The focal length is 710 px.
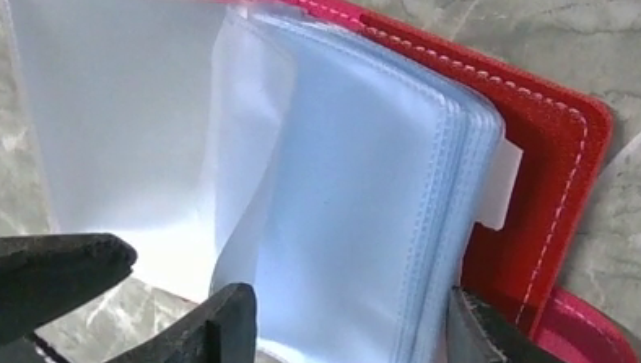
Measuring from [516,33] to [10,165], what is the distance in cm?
21.8

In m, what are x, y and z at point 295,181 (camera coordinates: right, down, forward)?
(-0.005, 0.000, 0.164)

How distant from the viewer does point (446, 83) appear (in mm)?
139

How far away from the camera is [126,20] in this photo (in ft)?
0.58

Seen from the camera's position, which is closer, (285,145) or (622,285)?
(622,285)

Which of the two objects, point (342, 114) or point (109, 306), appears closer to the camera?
point (342, 114)

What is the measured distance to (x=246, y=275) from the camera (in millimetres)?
182

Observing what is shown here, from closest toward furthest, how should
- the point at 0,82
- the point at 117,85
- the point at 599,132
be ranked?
the point at 599,132, the point at 117,85, the point at 0,82

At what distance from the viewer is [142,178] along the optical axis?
0.20 meters

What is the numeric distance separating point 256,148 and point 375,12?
0.137ft

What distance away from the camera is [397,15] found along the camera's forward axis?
0.494 ft

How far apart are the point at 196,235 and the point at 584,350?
0.11m

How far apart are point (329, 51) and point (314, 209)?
0.04m

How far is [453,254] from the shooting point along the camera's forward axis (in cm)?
14.3

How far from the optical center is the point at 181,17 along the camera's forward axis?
0.17 metres

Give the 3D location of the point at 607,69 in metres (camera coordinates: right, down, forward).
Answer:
(0.052, -0.020, 0.125)

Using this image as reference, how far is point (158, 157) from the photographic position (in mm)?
194

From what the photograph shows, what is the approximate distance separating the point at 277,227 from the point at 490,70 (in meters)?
0.07

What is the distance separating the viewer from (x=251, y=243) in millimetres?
178

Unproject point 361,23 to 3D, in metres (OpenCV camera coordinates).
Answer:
(0.009, -0.034, 0.155)

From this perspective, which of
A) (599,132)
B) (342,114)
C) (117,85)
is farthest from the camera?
(117,85)

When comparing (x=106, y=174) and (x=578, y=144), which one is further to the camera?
(x=106, y=174)

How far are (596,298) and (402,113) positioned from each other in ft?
0.18
